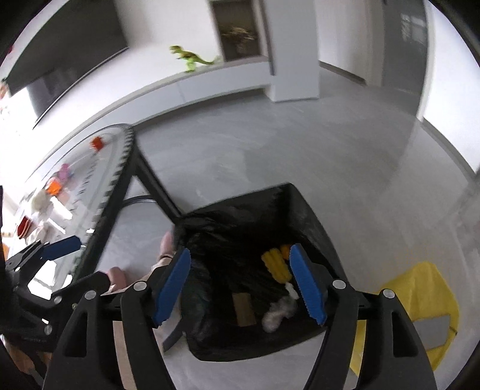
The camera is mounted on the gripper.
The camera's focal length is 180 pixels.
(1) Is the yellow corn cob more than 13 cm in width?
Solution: no
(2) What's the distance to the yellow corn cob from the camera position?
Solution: 49.6 cm
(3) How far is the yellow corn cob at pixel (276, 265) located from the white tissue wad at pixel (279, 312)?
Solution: 13.6 cm
